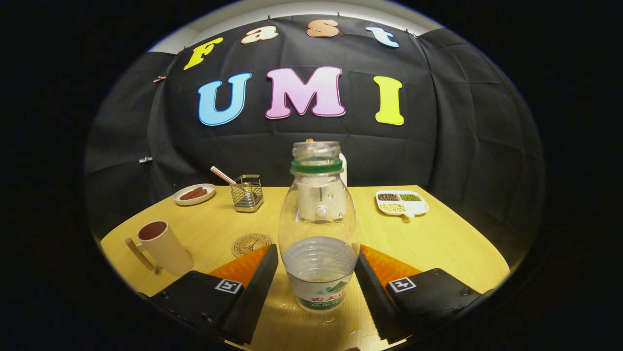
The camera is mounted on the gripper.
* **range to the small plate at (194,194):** 52 cm
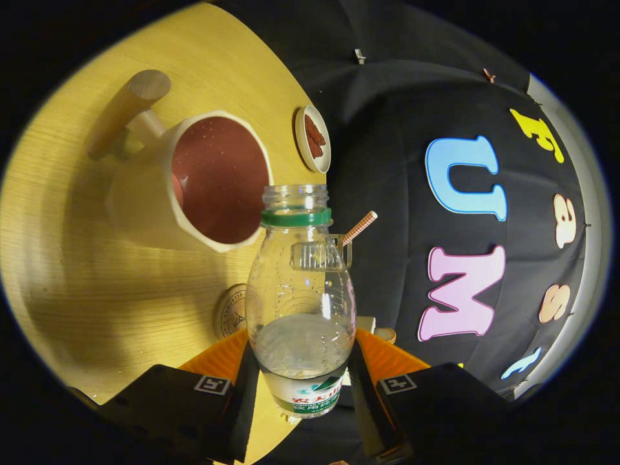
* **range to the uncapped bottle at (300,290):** 9 cm
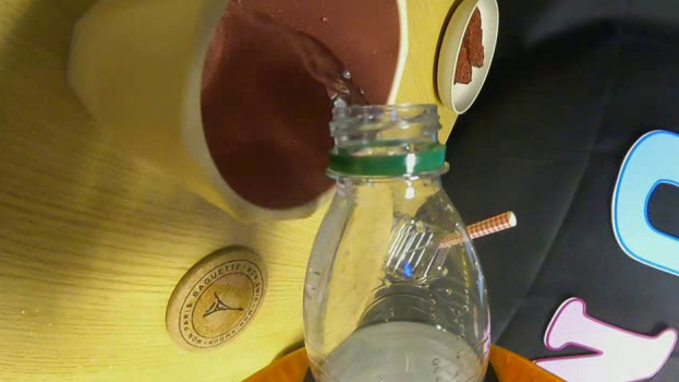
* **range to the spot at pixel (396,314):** 9 cm
